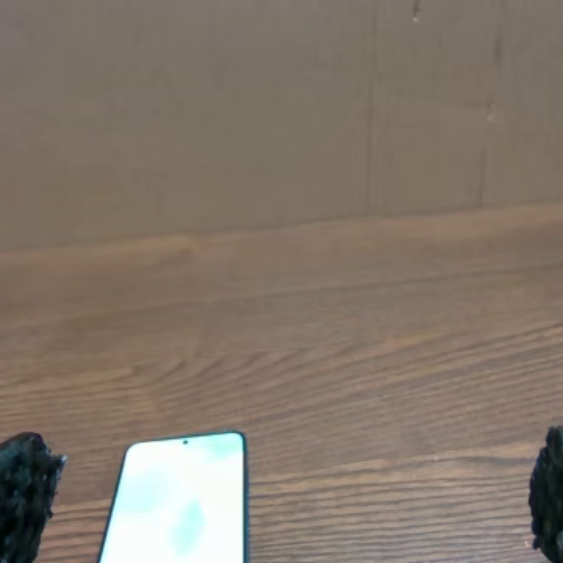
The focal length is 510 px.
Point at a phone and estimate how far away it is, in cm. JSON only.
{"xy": [179, 505], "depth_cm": 27.9}
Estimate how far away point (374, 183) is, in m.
0.62
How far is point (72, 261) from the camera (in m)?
0.57
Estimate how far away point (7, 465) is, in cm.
8.2
